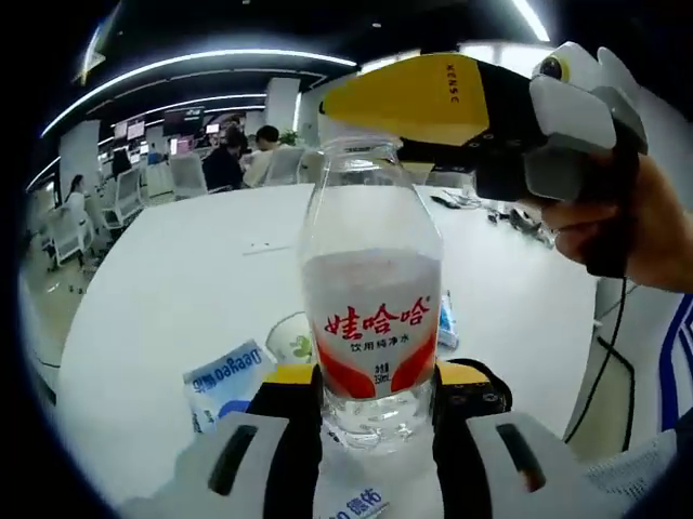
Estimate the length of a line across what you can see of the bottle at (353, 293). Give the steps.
True size ≈ 4.7 cm
Edge pixels: (304, 291), (440, 297)
Apparent size = sqrt((440 - 304)^2 + (297 - 291)^2) = 136 px
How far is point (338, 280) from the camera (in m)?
0.068
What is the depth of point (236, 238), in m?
0.472
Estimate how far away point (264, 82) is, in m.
3.953
